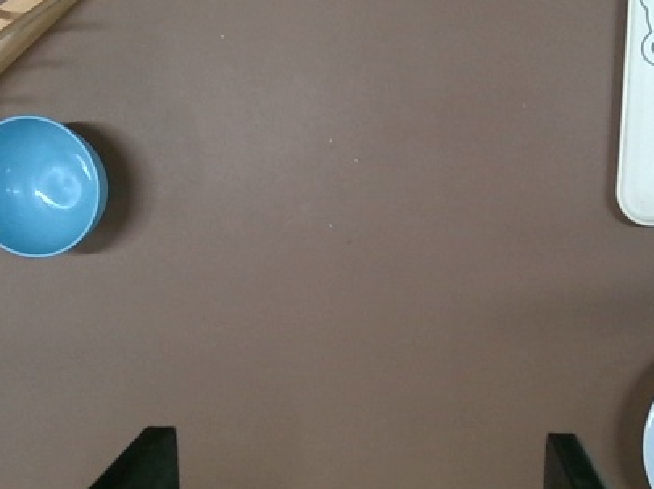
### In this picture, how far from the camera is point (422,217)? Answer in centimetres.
62.3 centimetres

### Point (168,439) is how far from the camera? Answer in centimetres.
15.1 centimetres

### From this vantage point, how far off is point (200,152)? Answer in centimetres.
65.2 centimetres

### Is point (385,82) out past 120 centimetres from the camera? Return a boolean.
false

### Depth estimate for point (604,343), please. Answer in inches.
23.9 inches

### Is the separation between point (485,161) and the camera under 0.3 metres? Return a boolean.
false

